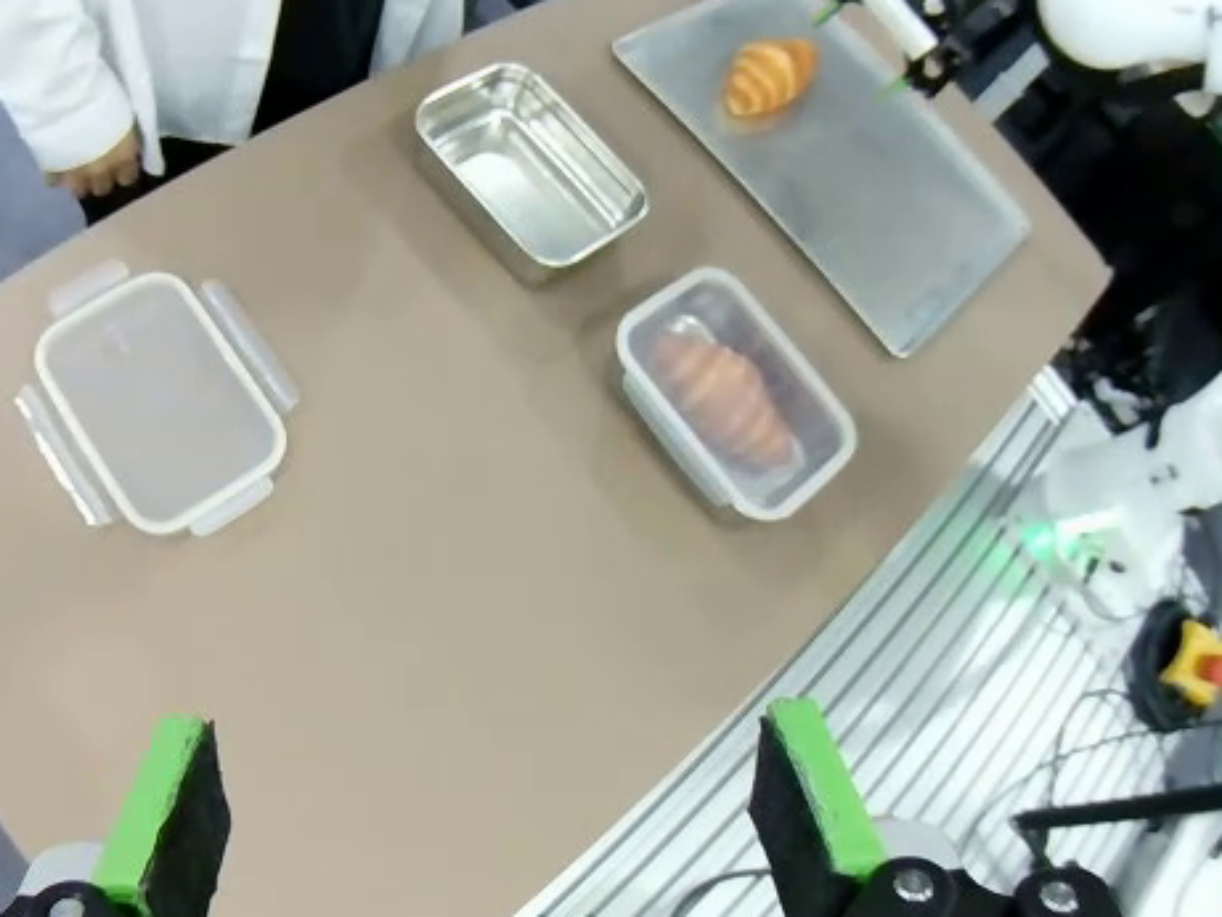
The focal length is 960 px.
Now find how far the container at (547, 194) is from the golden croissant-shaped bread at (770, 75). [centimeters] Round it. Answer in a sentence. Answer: The distance of the golden croissant-shaped bread at (770, 75) from the container at (547, 194) is about 27 cm.
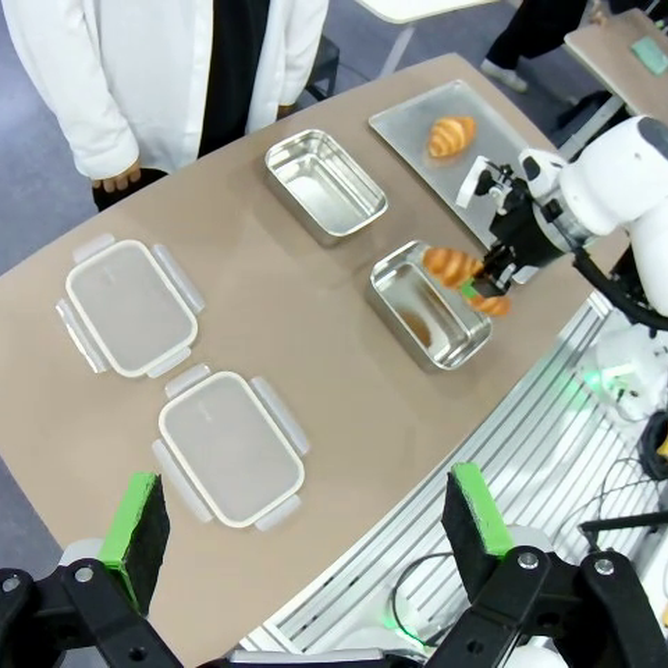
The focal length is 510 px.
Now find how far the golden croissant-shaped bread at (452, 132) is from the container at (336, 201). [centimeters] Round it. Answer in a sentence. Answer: The distance of the container at (336, 201) from the golden croissant-shaped bread at (452, 132) is about 28 cm.
